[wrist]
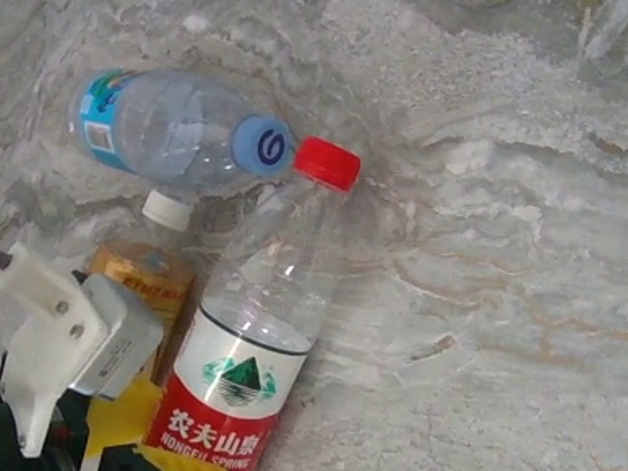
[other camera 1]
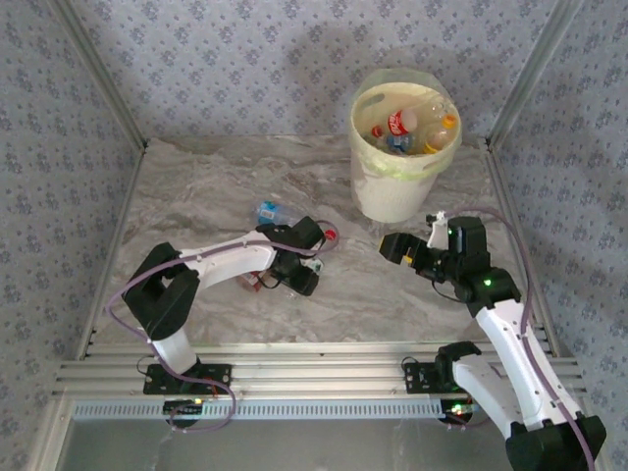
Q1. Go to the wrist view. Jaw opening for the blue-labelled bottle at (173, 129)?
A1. 8.1 centimeters.

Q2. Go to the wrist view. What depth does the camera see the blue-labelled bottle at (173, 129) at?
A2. 38.2 centimeters.

